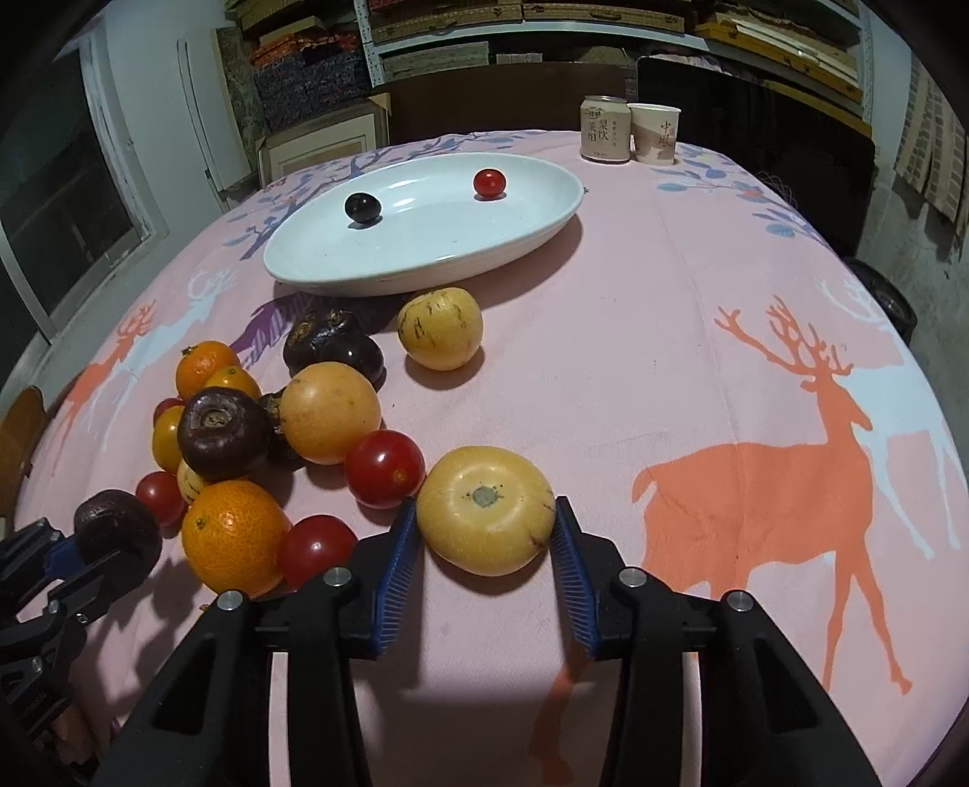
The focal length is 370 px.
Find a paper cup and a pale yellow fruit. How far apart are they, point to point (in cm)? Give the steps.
Paper cup: at (654, 132), depth ≈ 33.2 cm
Pale yellow fruit: at (484, 508), depth ≈ 10.4 cm
Difference across the image ≈ 43.3 cm
Depth difference = 33.2 − 10.4 = 22.8 cm
Straight-line distance = √(difference across the image² + depth difference²) = √(43.3² + 22.8²) = 48.9 cm
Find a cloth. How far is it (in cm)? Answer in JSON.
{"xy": [756, 338], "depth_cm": 16.8}
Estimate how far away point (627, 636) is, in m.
0.062
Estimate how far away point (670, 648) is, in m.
0.053
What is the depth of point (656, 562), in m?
0.113
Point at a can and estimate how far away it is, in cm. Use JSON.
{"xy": [604, 128], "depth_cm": 33.9}
